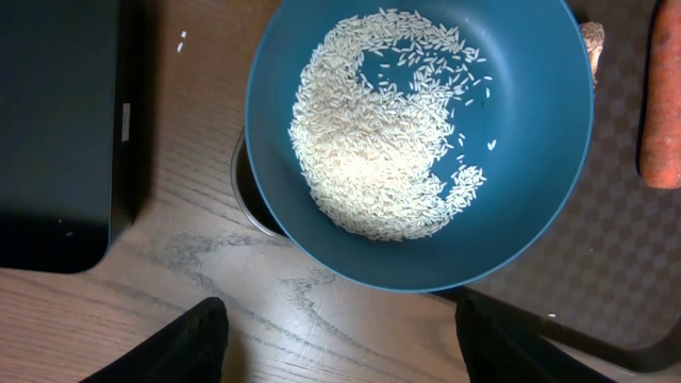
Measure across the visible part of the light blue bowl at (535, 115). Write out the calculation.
Physical span ≈ 19.8 cm
Opposite edges: (247, 145), (587, 145)
Span in pixels = 587 - 247 = 340 px
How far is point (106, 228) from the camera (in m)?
0.235
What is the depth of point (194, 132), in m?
0.232
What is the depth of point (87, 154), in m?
0.226
